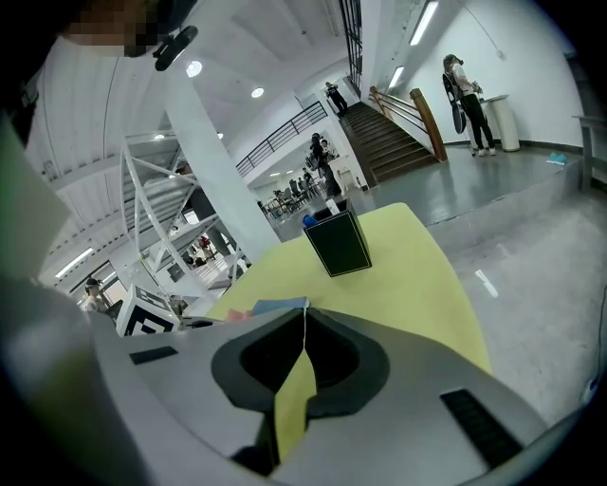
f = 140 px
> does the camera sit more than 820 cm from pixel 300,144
no
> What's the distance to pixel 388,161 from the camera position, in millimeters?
2323
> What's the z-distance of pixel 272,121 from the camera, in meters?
4.844
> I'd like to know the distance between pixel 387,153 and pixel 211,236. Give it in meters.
3.512
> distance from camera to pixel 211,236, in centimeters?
186.9
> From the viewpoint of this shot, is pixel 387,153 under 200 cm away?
no
